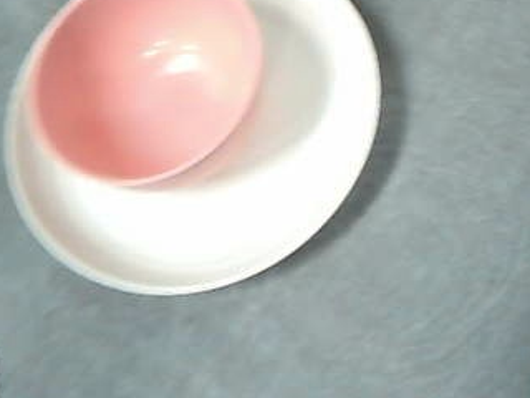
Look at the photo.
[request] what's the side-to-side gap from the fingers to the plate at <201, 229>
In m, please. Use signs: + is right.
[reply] -0.034
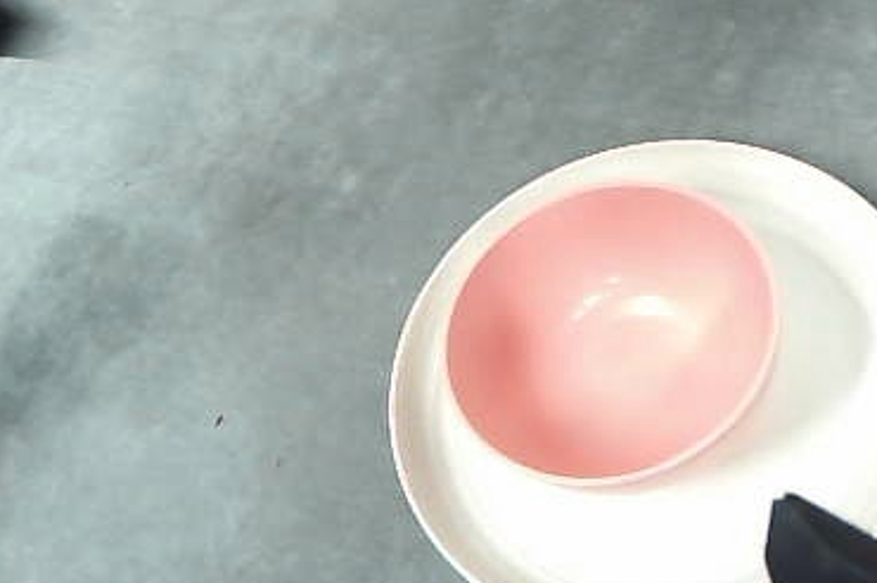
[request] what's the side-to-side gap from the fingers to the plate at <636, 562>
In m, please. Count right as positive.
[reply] 0.092
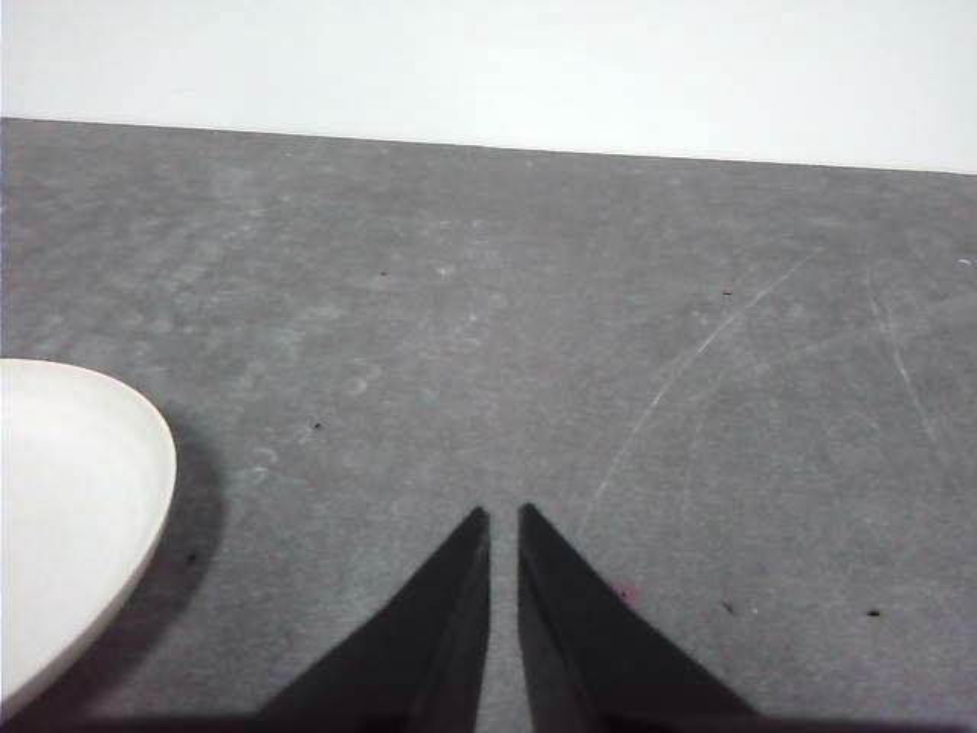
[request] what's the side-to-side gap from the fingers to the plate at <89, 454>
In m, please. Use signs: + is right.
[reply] -0.169
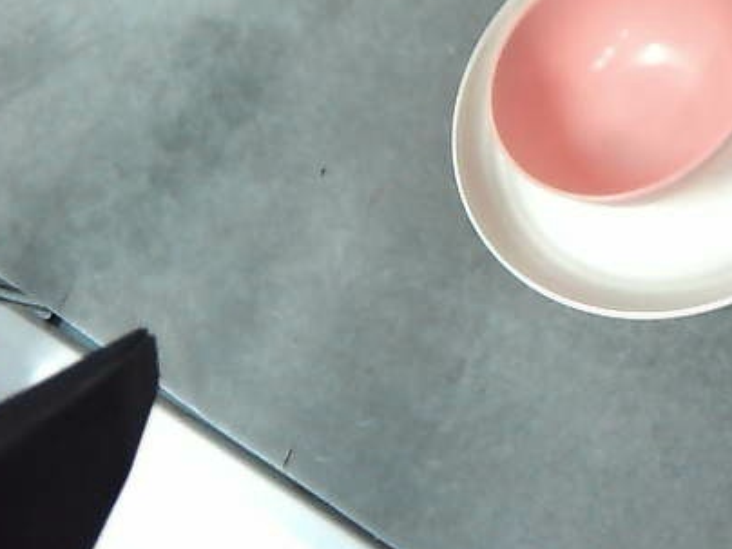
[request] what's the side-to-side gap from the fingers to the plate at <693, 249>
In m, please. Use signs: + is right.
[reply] 0.103
